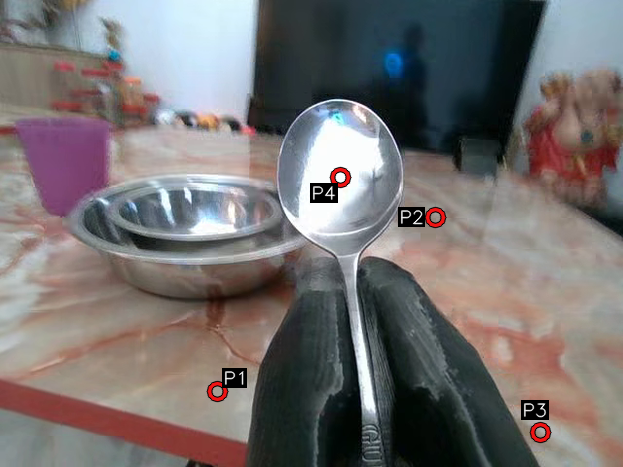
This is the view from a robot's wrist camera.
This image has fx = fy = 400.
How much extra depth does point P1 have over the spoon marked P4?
68 millimeters

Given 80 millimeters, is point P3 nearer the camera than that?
no

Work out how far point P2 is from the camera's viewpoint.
496 millimeters

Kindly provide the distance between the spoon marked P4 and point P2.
402 millimeters

